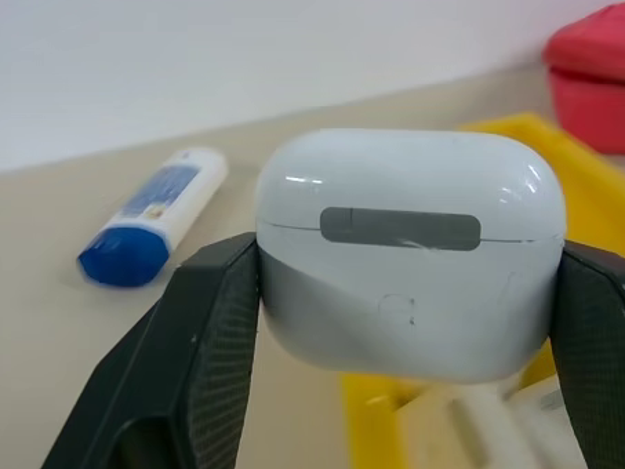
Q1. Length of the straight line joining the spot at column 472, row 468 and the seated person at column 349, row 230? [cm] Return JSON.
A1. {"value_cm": null}

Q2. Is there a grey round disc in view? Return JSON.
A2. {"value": false}

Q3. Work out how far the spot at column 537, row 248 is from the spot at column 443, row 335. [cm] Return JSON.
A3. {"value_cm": 2.1}

